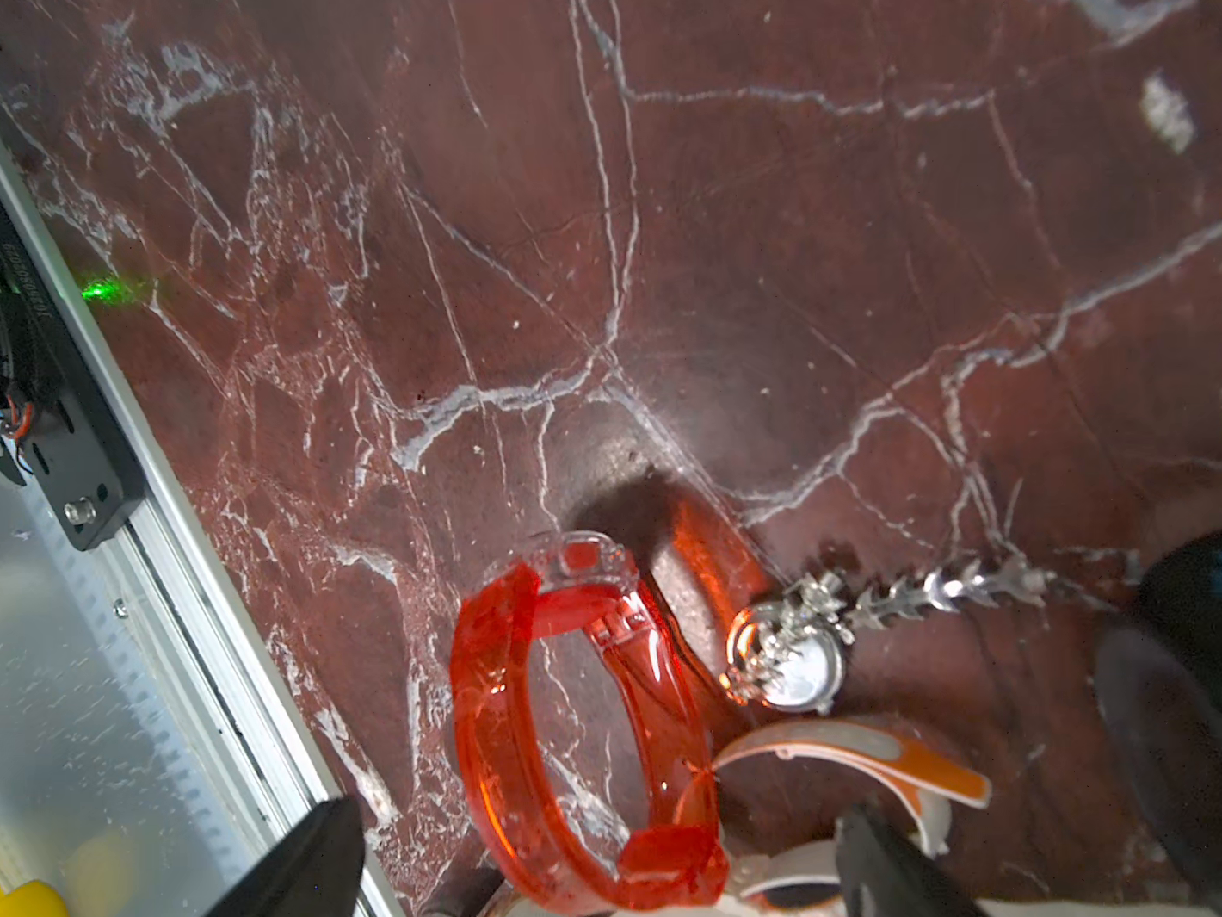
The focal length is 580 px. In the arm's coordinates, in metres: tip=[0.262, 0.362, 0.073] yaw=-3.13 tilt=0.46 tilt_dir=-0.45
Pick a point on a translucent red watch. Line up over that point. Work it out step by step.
Translucent red watch: at (483, 706)
Where the gripper would land: (694, 642)
Gap right in the image ≈ -0.028 m
Gap up in the image ≈ 0.007 m, after correcting for the viewing angle (in raw pixels, the point is below the landing spot)
Image right, in the arm's axes = (cos(yaw), sin(yaw)) = (cos(-3.13), sin(-3.13)) = (-1.000, -0.012)
Image up, in the arm's axes = (-sin(yaw), cos(yaw)) = (0.012, -1.000)
Move = gap right * image right + gap up * image up = -0.028 * (-1.000, -0.012) + 0.007 * (0.012, -1.000) = (0.028, -0.007) m
Target = tip + move = (0.262, 0.362) + (0.028, -0.007) = (0.290, 0.355) m
Length of the move = sqrt(0.028^2 + (-0.007)^2) = 0.029 m
Lined up before moving (within 0.02 m)? 0.029 >= 0.02, so no
